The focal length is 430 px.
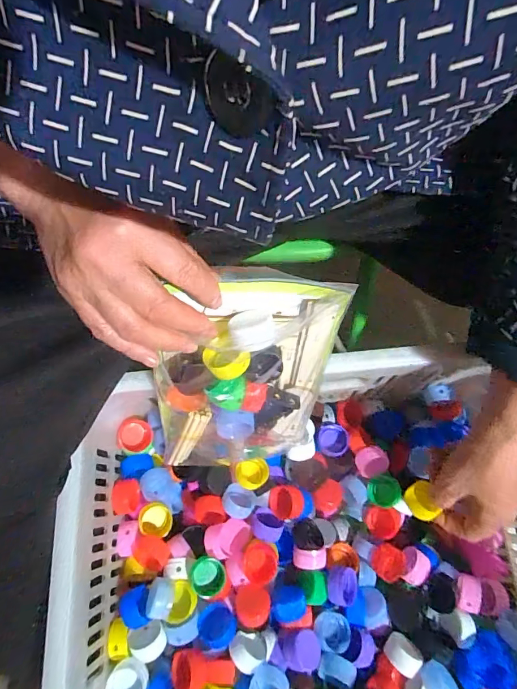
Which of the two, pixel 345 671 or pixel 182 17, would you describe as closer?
pixel 182 17

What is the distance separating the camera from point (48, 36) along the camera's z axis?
0.14 meters

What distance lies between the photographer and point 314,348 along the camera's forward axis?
0.33 metres

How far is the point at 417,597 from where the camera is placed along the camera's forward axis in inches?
16.28

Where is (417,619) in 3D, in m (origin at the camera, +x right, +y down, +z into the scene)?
(0.150, 0.261, 0.404)

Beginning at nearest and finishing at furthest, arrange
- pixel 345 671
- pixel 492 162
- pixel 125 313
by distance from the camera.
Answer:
1. pixel 125 313
2. pixel 492 162
3. pixel 345 671

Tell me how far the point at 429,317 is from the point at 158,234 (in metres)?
0.59

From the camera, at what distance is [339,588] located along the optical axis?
0.40 m

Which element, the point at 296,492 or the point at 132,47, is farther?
the point at 296,492

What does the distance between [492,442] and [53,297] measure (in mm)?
326

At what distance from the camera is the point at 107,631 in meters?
0.37

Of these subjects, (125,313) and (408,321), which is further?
(408,321)

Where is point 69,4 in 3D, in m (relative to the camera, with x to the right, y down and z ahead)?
(-0.058, -0.104, 0.130)

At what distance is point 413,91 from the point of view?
0.13 meters

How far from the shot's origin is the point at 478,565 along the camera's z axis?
43.6cm

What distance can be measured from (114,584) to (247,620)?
126 mm

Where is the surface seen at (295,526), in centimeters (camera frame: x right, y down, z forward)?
(3.7, 18.4, 43.0)

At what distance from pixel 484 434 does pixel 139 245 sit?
0.29 m

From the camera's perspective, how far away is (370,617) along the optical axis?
408 millimetres

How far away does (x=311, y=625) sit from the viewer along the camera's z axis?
401 mm

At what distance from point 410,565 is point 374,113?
1.393 feet

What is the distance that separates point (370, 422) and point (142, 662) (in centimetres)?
32.1

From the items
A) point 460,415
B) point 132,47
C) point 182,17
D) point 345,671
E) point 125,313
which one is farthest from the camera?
point 460,415
